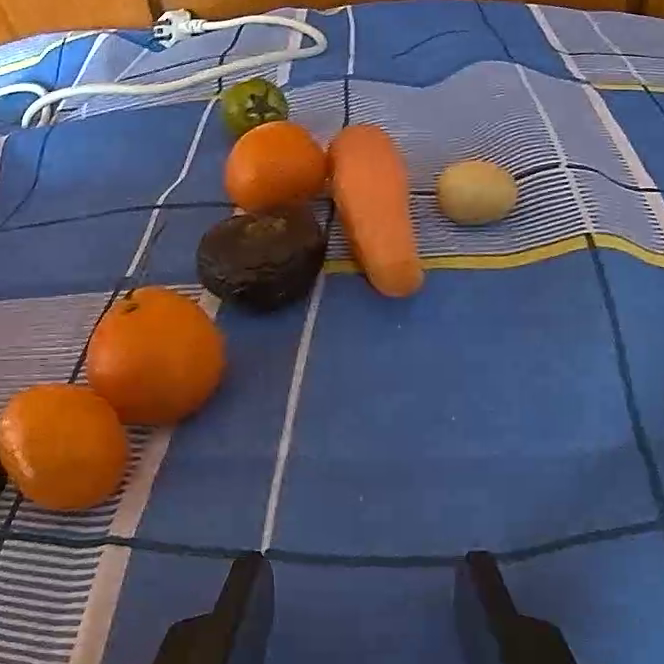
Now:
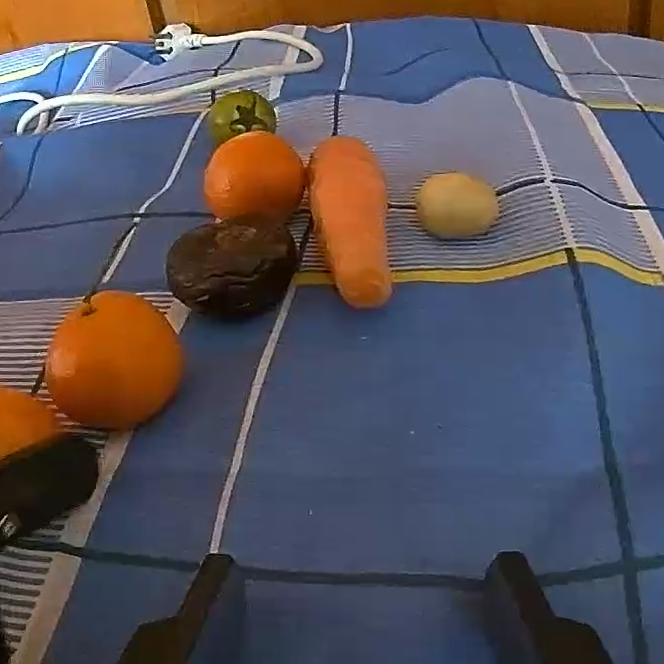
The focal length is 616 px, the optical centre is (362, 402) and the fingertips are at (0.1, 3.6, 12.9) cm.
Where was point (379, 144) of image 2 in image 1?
[394, 130]
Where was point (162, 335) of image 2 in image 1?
[205, 329]
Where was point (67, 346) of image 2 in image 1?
[110, 343]
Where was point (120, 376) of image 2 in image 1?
[169, 371]
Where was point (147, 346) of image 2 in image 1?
[194, 340]
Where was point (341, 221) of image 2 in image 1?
[368, 210]
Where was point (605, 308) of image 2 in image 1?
[625, 292]
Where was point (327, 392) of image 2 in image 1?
[366, 379]
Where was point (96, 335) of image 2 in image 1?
[141, 331]
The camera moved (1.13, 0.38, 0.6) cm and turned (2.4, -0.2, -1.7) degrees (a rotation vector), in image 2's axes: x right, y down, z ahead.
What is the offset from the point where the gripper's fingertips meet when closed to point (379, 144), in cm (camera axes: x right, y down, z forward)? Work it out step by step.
Match in image 1: (394, 130)
Lens distortion: too large to triangulate
Depth by eye ~ 26.4 cm
Right of the camera ~ 0.8 cm
Down from the camera ~ -11.8 cm
From the fingertips = (right, down, depth) - fingertips = (0.8, -11.8, 26.4) - (0.1, 3.6, 12.9) = (0.7, -15.4, 13.5) cm
Is that point where the fingertips would close? no
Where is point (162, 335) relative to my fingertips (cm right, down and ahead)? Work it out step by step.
Match in image 1: (205, 329)
Lens distortion: too large to triangulate
Depth by eye ~ 15.8 cm
Right of the camera ~ -5.3 cm
Down from the camera ~ -1.8 cm
From the fingertips = (right, down, depth) - fingertips = (-5.3, -1.8, 15.8) - (0.1, 3.6, 12.9) = (-5.4, -5.4, 2.9) cm
Is that point where the fingertips would close? no
